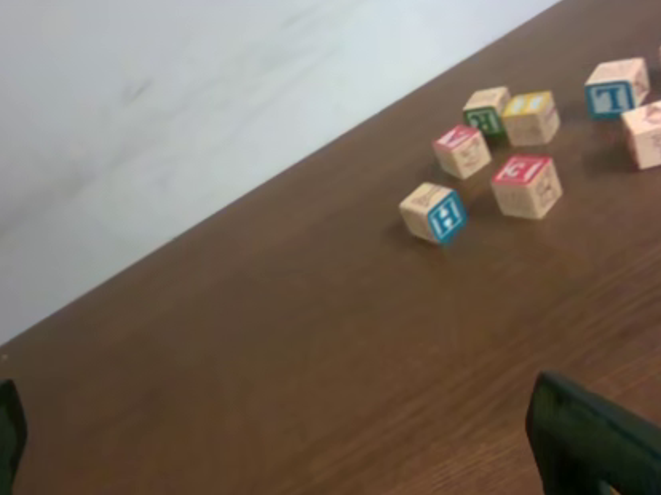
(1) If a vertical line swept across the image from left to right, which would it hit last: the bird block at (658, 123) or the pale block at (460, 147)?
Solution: the bird block
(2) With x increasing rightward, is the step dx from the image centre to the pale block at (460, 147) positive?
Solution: yes
